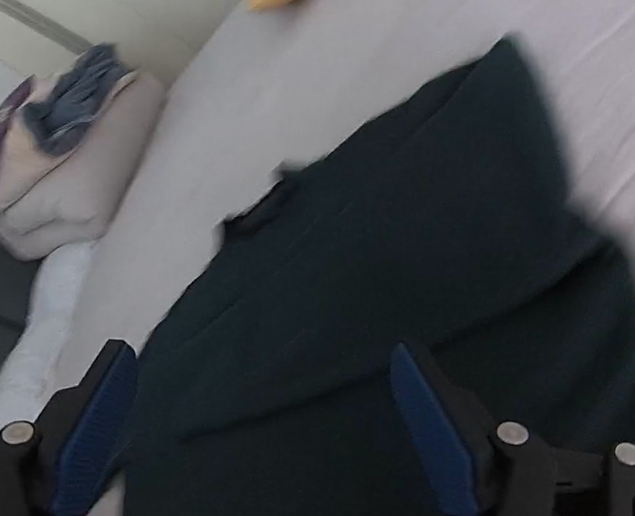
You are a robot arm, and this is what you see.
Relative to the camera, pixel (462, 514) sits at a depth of 69 mm.
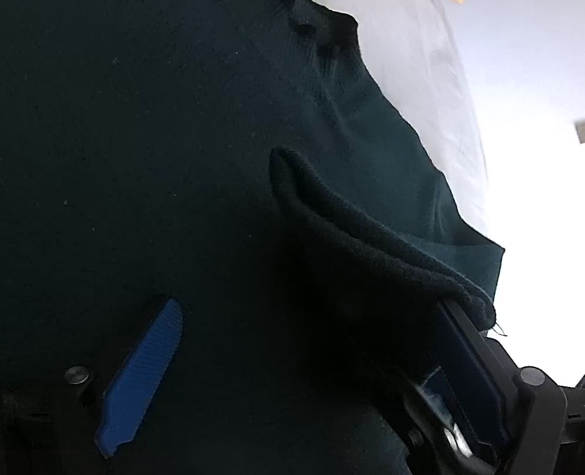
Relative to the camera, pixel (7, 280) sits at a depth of 97 mm.
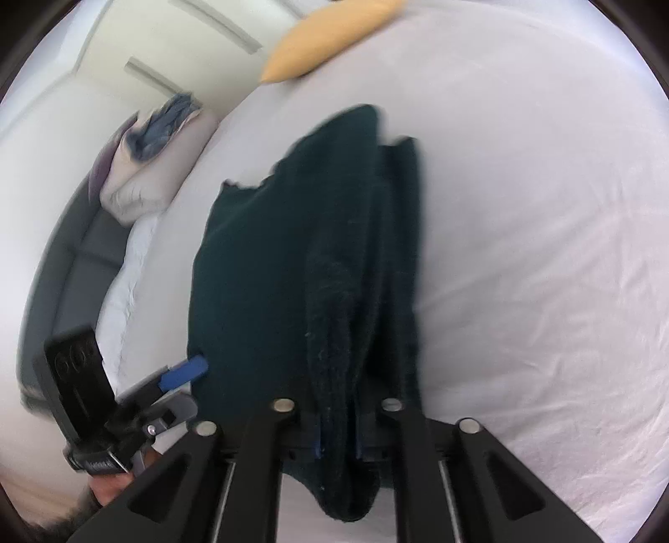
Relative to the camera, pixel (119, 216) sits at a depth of 1134 mm.
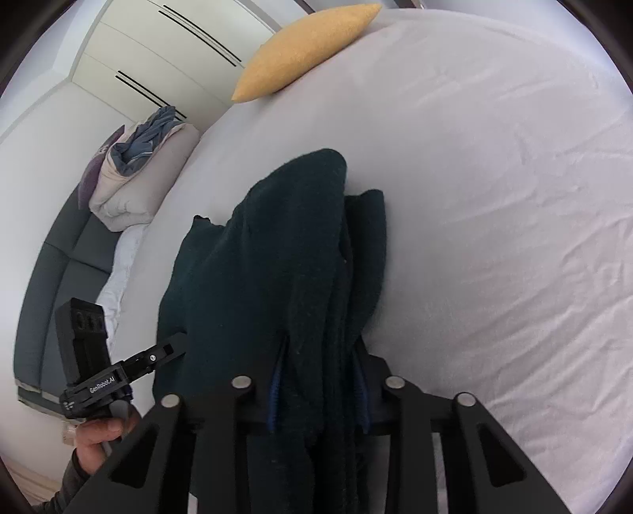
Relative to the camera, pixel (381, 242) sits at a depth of 129 mm.
